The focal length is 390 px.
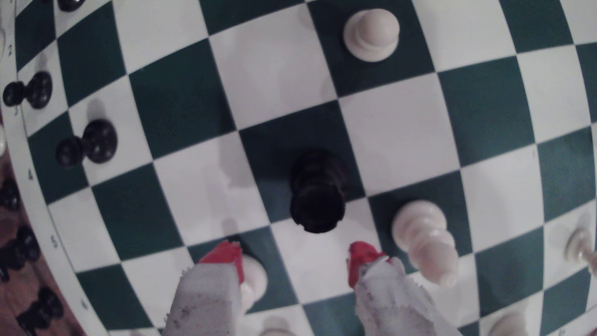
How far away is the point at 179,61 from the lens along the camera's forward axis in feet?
0.428

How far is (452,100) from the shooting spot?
0.428 ft

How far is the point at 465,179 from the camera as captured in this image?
0.137 metres

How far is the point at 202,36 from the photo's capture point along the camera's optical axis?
0.420ft

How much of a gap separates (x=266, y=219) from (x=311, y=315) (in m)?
0.047

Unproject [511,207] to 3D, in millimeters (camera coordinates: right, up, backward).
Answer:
(82, -13, -139)

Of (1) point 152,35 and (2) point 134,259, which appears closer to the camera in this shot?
(1) point 152,35

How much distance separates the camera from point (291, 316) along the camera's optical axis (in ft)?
0.503

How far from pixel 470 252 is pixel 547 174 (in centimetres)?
4.9

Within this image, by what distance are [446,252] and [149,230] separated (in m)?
0.115

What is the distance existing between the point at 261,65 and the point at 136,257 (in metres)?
0.098

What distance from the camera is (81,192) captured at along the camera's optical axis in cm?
14.4

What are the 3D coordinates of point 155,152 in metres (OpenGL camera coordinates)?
(-0.062, 0.009, -0.139)

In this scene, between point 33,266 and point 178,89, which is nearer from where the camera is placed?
point 178,89

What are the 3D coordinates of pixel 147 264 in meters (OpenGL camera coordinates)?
(-0.073, -0.039, -0.151)

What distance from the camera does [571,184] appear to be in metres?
0.135

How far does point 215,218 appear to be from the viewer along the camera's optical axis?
0.144m

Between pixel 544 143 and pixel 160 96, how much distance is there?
0.510ft

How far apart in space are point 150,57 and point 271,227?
8.2cm

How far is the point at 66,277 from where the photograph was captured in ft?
0.512
